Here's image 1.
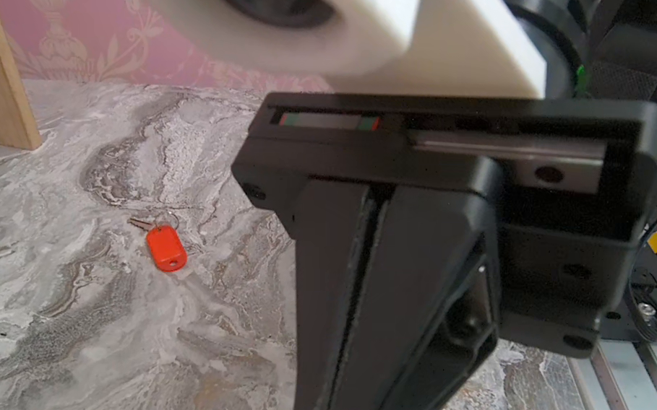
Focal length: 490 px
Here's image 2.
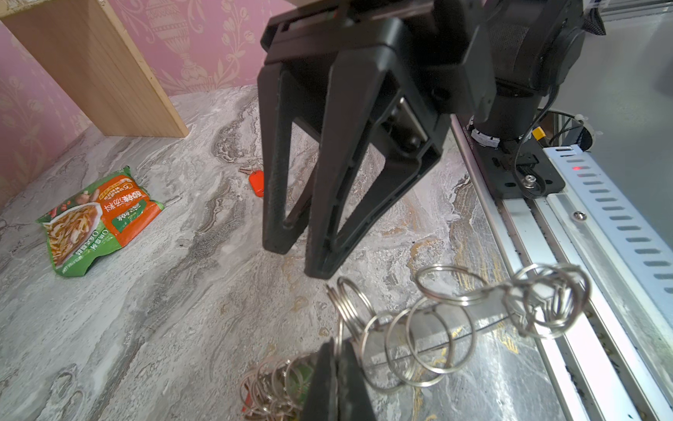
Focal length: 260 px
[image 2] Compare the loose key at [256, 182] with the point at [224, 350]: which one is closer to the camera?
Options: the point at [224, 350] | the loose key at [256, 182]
the point at [224, 350]
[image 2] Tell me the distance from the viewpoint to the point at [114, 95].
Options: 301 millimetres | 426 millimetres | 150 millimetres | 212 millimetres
426 millimetres
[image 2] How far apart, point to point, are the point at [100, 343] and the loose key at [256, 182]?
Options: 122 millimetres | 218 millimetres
218 millimetres
